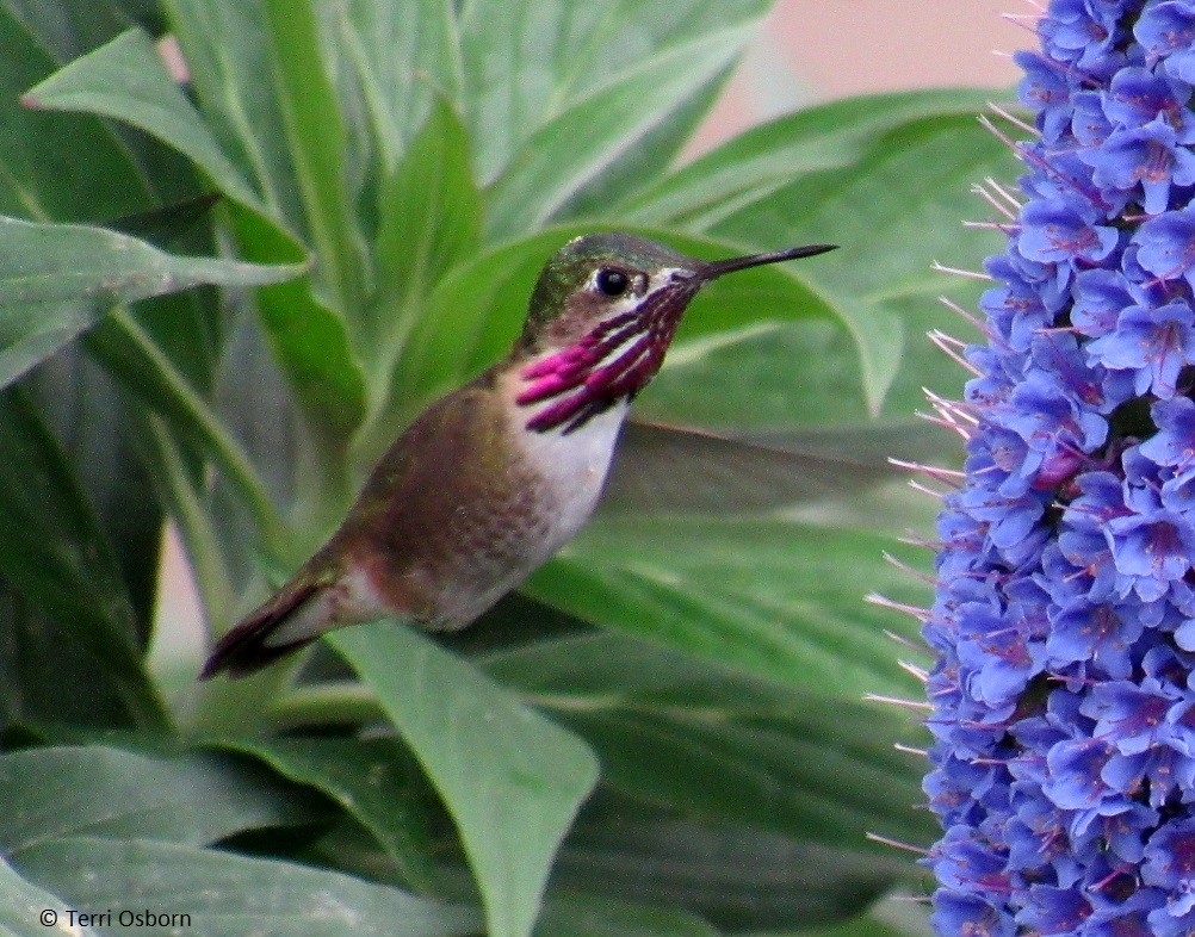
1. camera-to-hummingbird at (496, 458) minus camera-to-point at (1032, 768)? In inches, please. A rough figure will do.
3 inches.
2. distance the hummingbird at (496, 458) and the point at (400, 292)
In inches, please. A rough figure will do.
1 inch.
3. At what distance from the camera does the point at (400, 292) appear? In inches, please. A rough figure will do.
12 inches.
